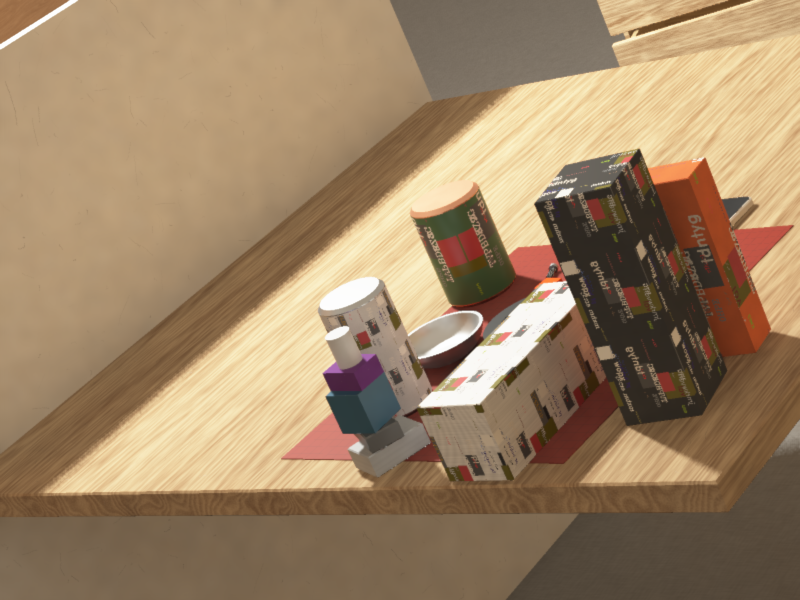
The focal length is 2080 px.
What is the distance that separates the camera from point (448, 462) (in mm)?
1734

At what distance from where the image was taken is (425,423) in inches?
67.89

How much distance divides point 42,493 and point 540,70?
10.551 ft

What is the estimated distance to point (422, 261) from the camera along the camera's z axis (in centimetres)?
226.5

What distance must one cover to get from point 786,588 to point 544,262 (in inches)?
28.68

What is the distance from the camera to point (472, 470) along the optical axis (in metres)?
1.722

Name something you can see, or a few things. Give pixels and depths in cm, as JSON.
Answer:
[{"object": "bowl", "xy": [446, 338], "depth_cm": 201.6}, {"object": "box", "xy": [514, 389], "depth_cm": 171.0}]

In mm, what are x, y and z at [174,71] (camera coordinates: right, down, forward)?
(-269, -273, 2489)

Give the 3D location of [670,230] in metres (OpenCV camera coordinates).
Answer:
(0.218, -0.056, 1.676)

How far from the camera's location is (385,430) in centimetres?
180.3

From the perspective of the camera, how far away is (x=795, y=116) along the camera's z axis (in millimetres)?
2201

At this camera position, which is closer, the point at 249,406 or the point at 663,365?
the point at 663,365

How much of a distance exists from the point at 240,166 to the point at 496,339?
0.850m

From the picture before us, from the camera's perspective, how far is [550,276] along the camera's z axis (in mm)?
2054

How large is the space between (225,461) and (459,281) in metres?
0.296

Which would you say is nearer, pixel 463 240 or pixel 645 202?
pixel 645 202

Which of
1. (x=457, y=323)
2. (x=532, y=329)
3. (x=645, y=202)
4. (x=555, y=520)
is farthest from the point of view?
(x=555, y=520)

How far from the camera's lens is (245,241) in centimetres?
255.6
